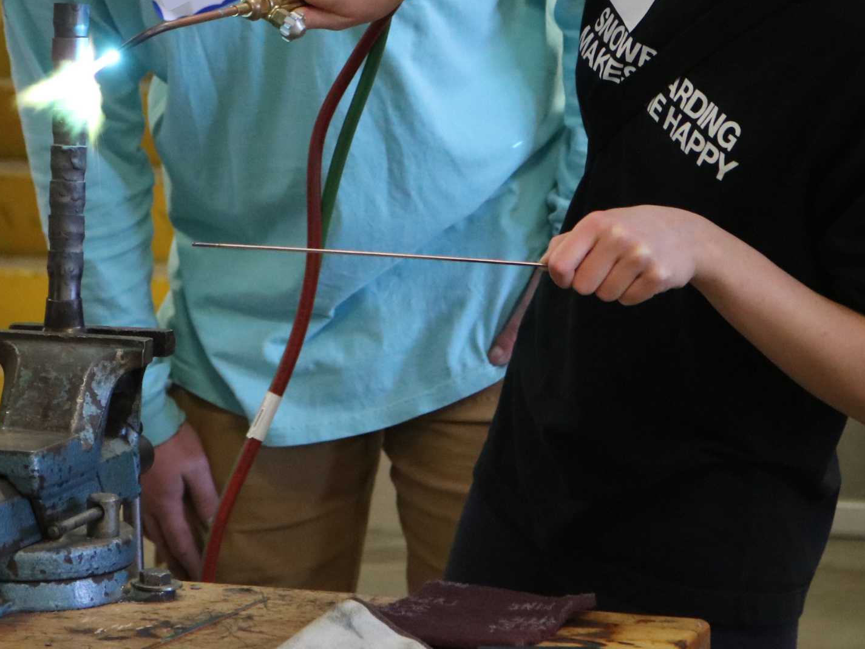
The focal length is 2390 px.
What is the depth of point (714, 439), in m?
1.571
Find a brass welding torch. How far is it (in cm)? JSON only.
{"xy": [246, 8], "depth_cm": 159.1}
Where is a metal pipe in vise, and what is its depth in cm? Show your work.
Pixel: (67, 184)
Edges: (64, 329), (71, 4)
Span in pixels = √((71 − 64)² + (329 − 4)²) = 325 px
True span ≈ 22.0 cm
Distance = focal length × true span ÷ span in pixels = 2390 × 22.0 ÷ 325 = 161.8 cm
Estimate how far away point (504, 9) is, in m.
2.037
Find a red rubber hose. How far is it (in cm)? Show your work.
Pixel: (307, 283)
Edges: (210, 580), (375, 21)
Span in pixels = √((375 − 210)² + (580 − 21)²) = 583 px
True span ≈ 44.7 cm
Distance = focal length × true span ÷ span in pixels = 2390 × 44.7 ÷ 583 = 183.2 cm
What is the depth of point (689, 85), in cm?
157.2
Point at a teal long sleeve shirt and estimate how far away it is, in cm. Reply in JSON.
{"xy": [244, 95], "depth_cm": 197.6}
